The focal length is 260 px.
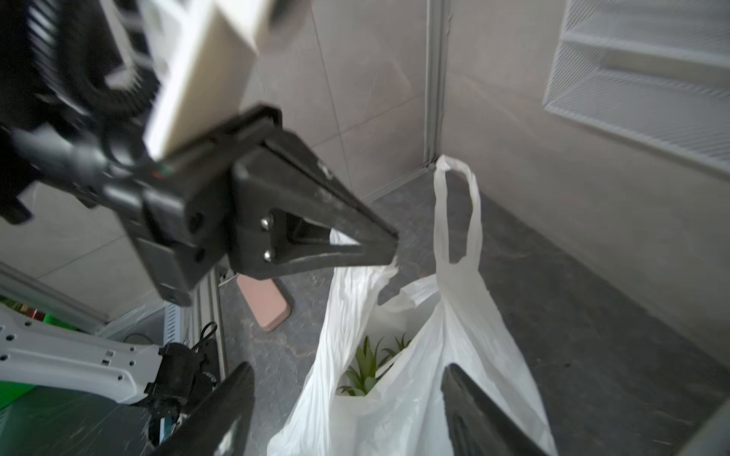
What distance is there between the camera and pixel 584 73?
0.35 m

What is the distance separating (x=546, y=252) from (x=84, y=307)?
104.7cm

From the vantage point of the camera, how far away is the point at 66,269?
0.54 meters

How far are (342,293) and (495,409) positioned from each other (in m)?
0.09

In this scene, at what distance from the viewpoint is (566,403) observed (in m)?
0.37

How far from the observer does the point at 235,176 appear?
10.2 centimetres

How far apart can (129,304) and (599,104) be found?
1006 mm

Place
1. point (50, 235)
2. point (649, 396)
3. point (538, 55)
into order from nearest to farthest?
point (649, 396) → point (538, 55) → point (50, 235)

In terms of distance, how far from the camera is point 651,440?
336 millimetres

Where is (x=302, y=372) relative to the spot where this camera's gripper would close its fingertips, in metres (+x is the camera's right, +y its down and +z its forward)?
(-0.092, 0.199, 0.381)

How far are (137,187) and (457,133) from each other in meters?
0.74

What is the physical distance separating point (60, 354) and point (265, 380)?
0.937 ft

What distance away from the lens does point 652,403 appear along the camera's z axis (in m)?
0.36

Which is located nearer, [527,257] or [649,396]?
[649,396]

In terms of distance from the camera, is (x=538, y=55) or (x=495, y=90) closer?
(x=538, y=55)

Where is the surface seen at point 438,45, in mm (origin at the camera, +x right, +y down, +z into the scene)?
(204, -402, 601)

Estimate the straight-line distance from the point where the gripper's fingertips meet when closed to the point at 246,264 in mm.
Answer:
74

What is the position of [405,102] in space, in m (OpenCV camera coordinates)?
(0.143, -0.310, 0.675)

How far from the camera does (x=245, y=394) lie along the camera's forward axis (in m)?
0.09

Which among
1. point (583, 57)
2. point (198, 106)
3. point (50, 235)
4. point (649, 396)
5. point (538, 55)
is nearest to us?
point (198, 106)

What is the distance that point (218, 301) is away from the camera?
2.012 ft

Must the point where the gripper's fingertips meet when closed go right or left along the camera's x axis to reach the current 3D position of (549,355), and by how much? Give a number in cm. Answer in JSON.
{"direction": "right", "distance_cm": 32.1}

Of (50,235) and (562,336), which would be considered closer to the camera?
(562,336)

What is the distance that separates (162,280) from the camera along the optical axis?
11.1cm

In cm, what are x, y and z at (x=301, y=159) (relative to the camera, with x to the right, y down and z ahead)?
(-2.2, -2.8, 11.3)

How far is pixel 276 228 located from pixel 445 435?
10.34 inches

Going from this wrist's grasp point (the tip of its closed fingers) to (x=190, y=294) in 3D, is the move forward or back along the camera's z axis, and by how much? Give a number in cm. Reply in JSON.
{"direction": "forward", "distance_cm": 2.0}
